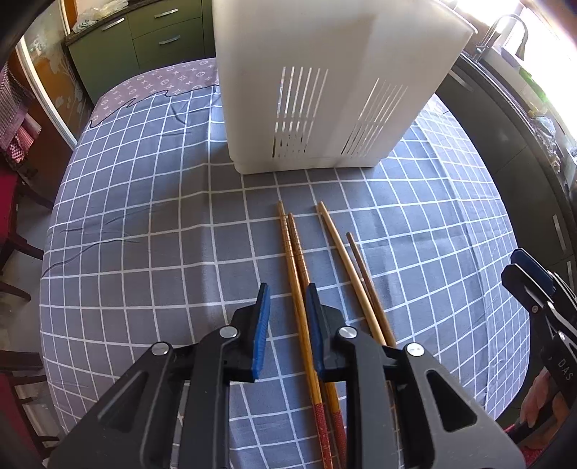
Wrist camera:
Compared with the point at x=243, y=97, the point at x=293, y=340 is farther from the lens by 35mm.
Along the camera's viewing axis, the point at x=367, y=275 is 152mm out.
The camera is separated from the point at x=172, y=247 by 145mm.
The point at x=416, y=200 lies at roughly 186mm from the camera.
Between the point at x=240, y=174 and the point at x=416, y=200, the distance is 163mm.
